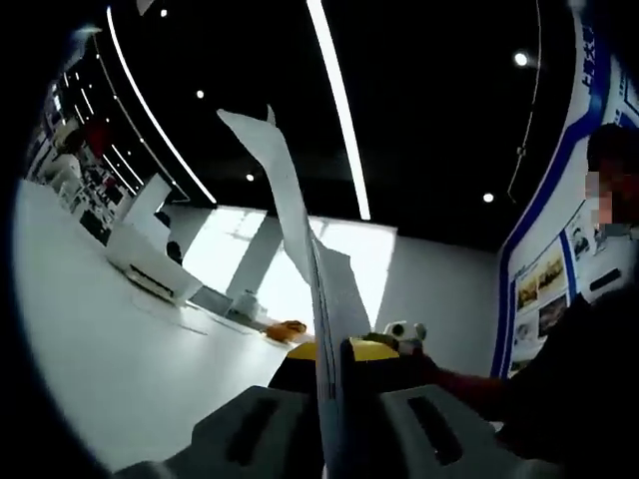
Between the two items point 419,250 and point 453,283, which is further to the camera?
point 419,250

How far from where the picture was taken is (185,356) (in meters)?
0.235

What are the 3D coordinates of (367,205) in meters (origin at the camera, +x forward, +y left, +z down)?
(2.625, -0.387, -0.434)

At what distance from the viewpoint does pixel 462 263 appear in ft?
8.015

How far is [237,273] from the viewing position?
311.8 centimetres

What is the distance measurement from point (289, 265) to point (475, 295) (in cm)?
264.8

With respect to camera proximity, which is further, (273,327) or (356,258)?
(356,258)

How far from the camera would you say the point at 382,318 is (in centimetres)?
235.1

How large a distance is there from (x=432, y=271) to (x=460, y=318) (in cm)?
72.3

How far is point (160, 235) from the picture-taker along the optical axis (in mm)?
754

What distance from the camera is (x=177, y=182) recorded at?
4103 millimetres

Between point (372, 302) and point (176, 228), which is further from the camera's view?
point (176, 228)

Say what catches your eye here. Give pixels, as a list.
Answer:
- upright papers (300,239)
- printer (149,261)
- white desk (90,339)

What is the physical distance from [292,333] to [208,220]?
3757mm

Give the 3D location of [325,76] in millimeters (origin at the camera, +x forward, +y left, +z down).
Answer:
(1725, 119, -1715)

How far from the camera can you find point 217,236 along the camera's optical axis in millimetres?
3743

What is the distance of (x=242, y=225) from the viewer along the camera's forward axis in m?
3.735

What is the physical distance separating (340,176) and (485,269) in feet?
7.884
